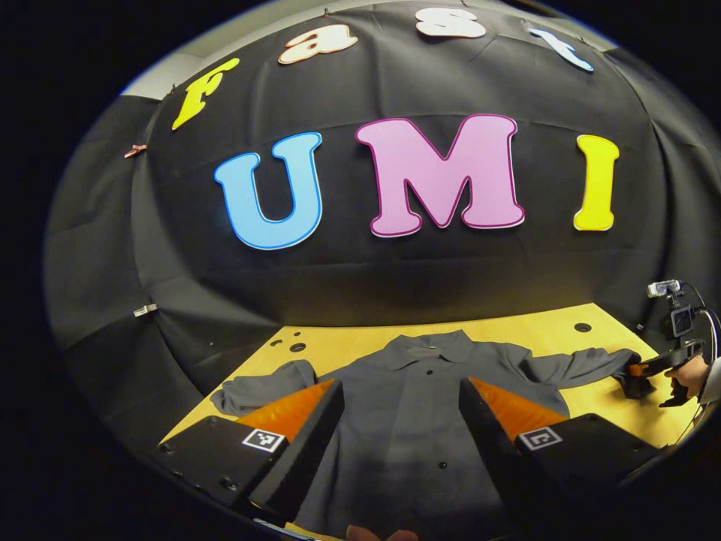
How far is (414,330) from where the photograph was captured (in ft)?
2.213

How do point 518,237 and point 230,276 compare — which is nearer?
point 518,237

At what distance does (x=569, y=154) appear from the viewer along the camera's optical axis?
13.58 inches

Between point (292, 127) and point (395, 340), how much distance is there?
70.7cm

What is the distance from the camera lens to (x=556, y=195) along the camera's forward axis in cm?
40.2

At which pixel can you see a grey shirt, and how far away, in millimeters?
[415,421], 344 millimeters

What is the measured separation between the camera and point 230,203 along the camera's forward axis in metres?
0.599

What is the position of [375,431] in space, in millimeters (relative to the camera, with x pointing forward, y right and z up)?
(335, 13, -321)

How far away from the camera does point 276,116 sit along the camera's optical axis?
485 mm

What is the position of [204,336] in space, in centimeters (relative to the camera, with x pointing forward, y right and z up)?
(75.9, -61.8, -27.9)

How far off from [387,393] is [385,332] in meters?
0.264

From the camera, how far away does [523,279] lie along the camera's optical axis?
0.527m

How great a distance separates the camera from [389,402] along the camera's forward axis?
0.421 metres

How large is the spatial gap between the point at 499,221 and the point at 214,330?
3.329 ft

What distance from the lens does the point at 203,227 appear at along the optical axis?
2.165 feet

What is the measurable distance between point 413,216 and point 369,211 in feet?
0.340

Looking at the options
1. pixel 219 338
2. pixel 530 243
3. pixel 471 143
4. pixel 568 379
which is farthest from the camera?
pixel 219 338

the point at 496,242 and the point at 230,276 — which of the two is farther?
the point at 230,276
